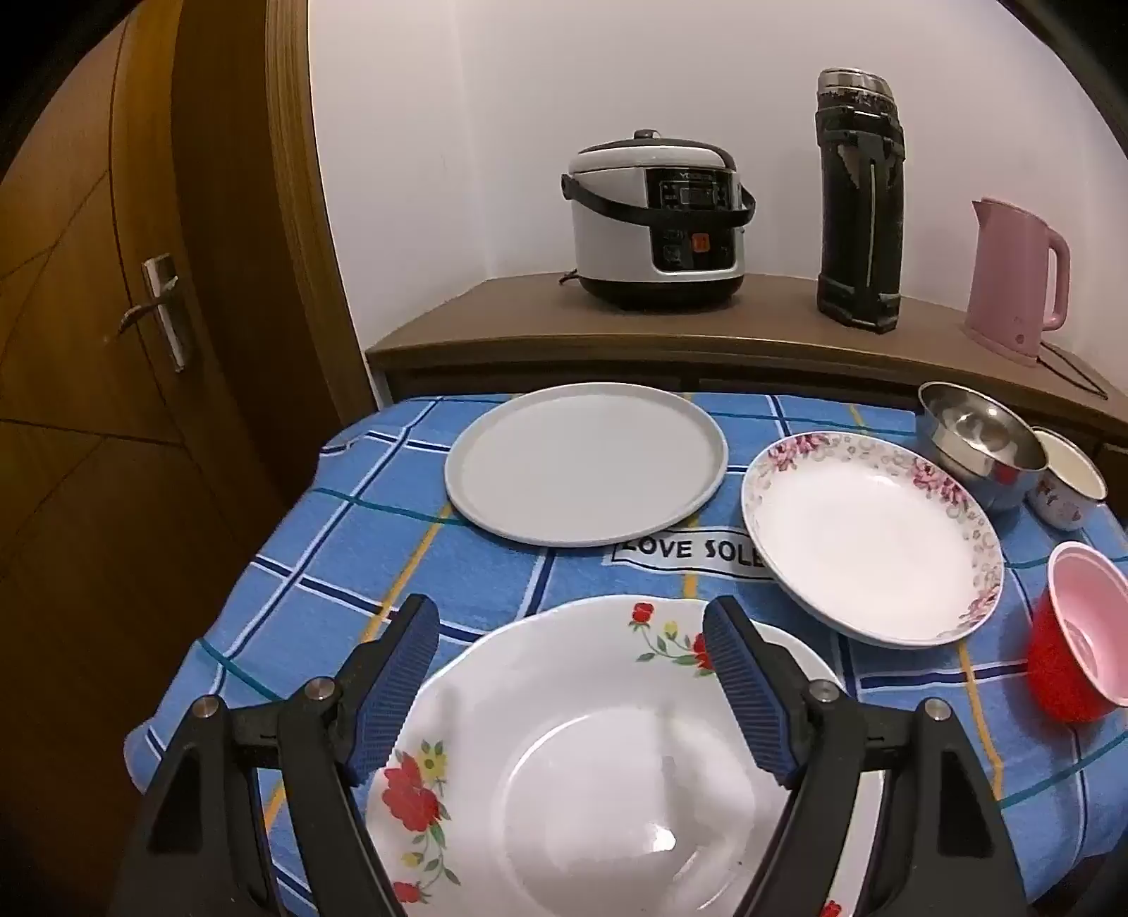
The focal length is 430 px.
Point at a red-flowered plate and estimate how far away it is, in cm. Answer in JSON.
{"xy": [565, 762], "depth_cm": 14.3}
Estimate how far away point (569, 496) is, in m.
0.279
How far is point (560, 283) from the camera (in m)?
0.643
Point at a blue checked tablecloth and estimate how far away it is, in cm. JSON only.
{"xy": [337, 564], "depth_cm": 24.5}
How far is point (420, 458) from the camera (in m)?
0.338
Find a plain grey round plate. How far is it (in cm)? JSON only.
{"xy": [586, 462], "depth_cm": 30.8}
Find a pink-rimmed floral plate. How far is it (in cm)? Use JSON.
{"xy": [868, 537], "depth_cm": 21.6}
